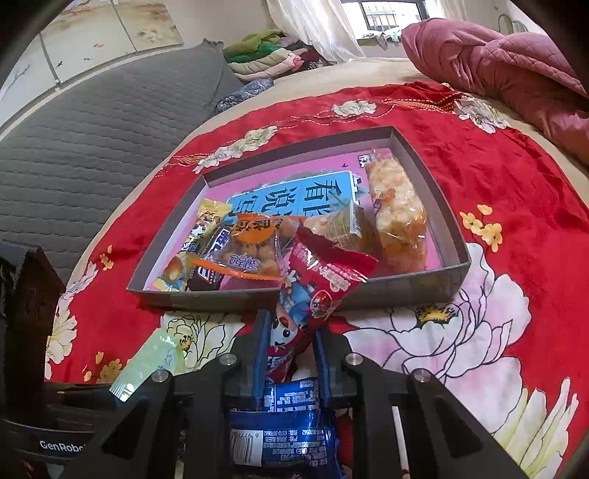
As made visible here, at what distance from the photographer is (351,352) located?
0.085 m

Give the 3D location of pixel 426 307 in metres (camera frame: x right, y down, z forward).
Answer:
(0.086, 0.032, 0.124)

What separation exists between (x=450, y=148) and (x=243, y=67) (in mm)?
1839

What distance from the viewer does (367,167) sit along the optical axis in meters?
0.157

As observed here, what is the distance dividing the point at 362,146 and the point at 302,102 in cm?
37.0

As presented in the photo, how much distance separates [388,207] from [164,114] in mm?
1095

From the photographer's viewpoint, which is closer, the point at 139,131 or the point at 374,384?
the point at 374,384

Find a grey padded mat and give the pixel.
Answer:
[92, 125]

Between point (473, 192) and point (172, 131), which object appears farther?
point (172, 131)

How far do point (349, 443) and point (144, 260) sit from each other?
26.6cm

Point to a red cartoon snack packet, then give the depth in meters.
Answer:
(317,287), 0.091 meters

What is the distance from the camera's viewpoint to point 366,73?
680mm

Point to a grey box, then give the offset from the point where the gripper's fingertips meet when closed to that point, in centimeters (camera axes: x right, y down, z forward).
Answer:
(423,287), offset (7.5, -1.9, -1.5)

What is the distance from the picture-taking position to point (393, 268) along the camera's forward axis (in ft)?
0.436

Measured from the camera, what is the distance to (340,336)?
94 mm

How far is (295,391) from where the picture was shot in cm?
10.8

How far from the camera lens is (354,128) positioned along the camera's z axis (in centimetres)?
31.6

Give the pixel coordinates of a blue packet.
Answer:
[284,431]

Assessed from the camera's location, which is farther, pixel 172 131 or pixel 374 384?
pixel 172 131

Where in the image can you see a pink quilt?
(508, 74)

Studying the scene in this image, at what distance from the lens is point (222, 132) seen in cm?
56.0

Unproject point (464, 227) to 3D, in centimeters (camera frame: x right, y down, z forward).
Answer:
(14.0, -2.5, 14.4)
